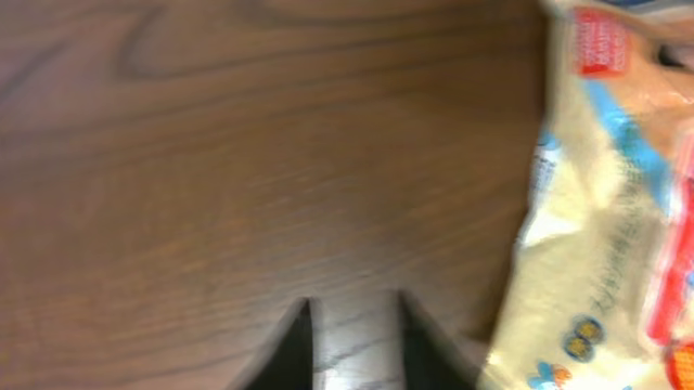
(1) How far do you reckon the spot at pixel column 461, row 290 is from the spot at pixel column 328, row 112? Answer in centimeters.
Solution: approx 13.3 centimeters
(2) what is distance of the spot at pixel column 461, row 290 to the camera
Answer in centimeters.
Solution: Looks like 20.6 centimeters.
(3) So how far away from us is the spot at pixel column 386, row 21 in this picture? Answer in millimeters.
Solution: Roughly 205 millimeters.
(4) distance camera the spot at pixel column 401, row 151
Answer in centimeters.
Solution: Its depth is about 20.8 centimeters.
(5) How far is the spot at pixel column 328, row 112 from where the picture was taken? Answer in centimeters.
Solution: Roughly 21.3 centimeters.
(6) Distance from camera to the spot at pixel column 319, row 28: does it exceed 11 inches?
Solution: no
